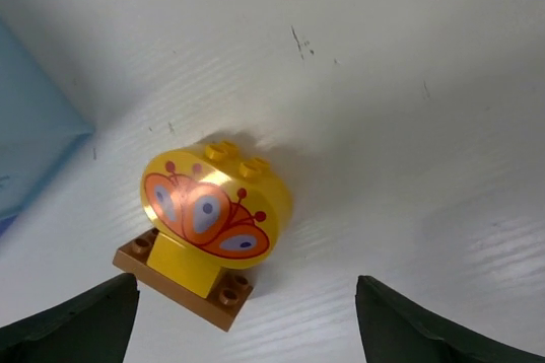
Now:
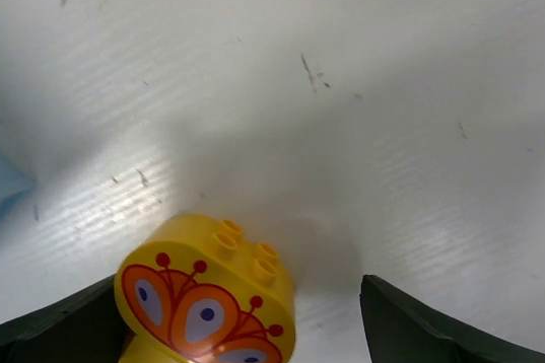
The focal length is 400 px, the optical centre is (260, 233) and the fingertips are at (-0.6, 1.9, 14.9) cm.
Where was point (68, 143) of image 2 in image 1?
[119, 98]
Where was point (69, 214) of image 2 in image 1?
[118, 155]
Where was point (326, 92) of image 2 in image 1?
[311, 58]
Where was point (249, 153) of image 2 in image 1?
[250, 106]
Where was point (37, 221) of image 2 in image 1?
[95, 160]
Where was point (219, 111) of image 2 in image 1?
[229, 72]
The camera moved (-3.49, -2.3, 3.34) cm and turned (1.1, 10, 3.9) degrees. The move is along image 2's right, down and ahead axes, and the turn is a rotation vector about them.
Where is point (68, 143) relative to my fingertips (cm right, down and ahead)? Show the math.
In image 1: (119, 98)
Lens distortion: small
With the camera's turn undone = (119, 98) rotated by (-1.1, -10, -3.9) degrees = (26, 109)
Parallax in x = 26 - 68 = -42 px
Pixels from centre = 26 - 260 = -234 px
Depth = (focal length × move right - pixels from centre × move ahead) / parallax = (400 × (-3.49) - (-234) × 3.34) / (-42) = (-1396 - (-781.56)) / (-42) = -614.44 / (-42) = 14.6 cm
Right of the camera = (x - centre x) × depth / focal length = (68 - 260) × 14.6 / 400 = -7.0 cm
Down from the camera = (y - centre y) × depth / focal length = (143 - 233) × 14.6 / 400 = -3.3 cm
From the fingertips = (right, down, depth) - fingertips = (-7.0, -3.3, 14.6) - (-0.6, 1.9, 14.9) = (-6.4, -5.2, -0.3) cm
Would the fingertips close on that exact spot? no
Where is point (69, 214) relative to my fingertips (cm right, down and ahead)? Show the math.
In image 1: (118, 155)
Lens distortion: small
With the camera's turn undone = (118, 155) rotated by (-1.1, -10, -3.9) degrees = (29, 170)
Parallax in y = 170 - 214 = -44 px
Pixels from centre = 170 - 233 = -63 px
Depth = (focal length × move down - pixels from centre × move ahead) / parallax = (400 × (-2.3) - (-63) × 3.34) / (-44) = (-920 - (-210.42)) / (-44) = -709.58 / (-44) = 16.1 cm
Right of the camera = (x - centre x) × depth / focal length = (69 - 260) × 16.1 / 400 = -7.7 cm
Down from the camera = (y - centre y) × depth / focal length = (214 - 233) × 16.1 / 400 = -0.8 cm
From the fingertips = (right, down, depth) - fingertips = (-7.7, -0.8, 16.1) - (-0.6, 1.9, 14.9) = (-7.1, -2.7, 1.2) cm
Would the fingertips close on that exact spot? no
